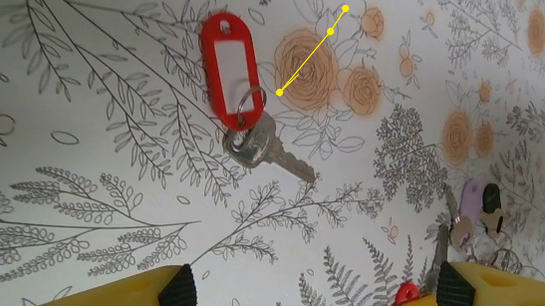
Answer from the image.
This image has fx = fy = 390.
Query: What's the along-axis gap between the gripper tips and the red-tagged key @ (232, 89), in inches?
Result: 3.3 inches
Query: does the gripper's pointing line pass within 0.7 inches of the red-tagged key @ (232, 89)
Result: no
